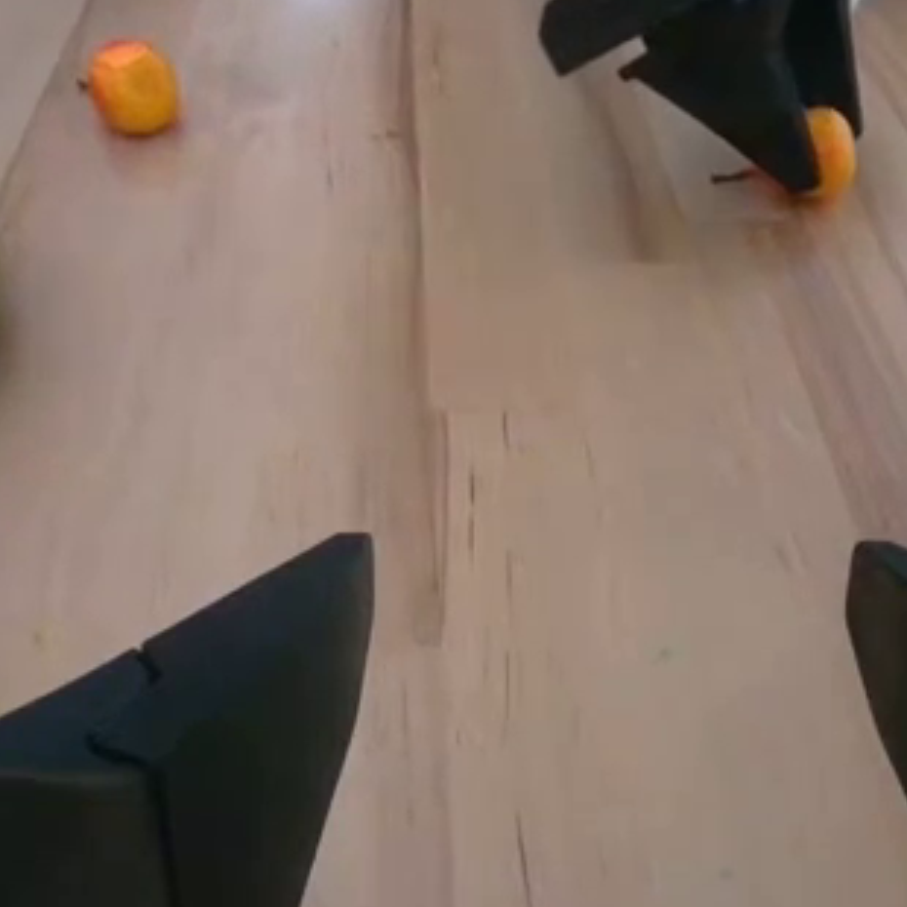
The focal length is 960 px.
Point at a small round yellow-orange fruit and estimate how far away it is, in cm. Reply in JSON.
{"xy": [130, 80], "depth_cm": 32.7}
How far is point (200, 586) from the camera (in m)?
0.223
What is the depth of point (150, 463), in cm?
24.5
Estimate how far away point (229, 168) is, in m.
0.334
